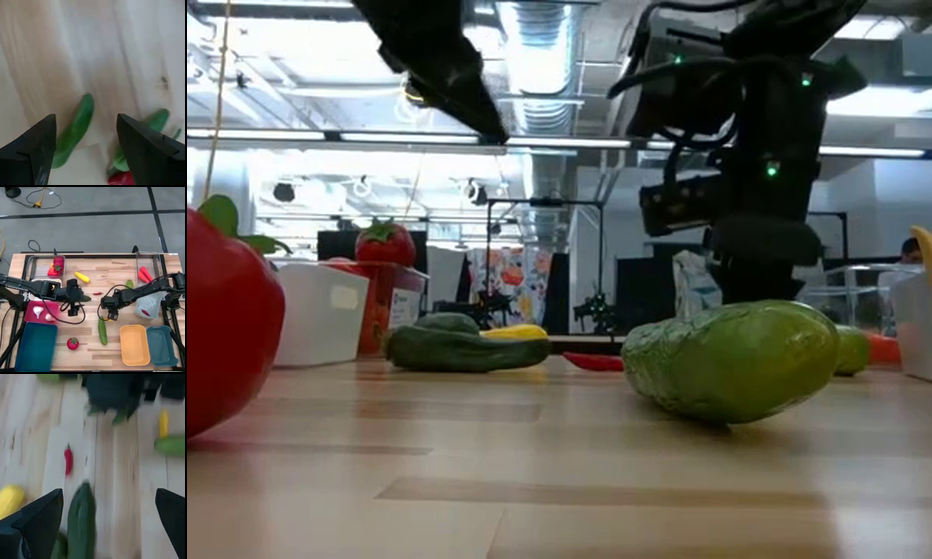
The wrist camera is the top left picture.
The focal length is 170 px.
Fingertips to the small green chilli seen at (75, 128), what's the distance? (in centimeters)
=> 1.0
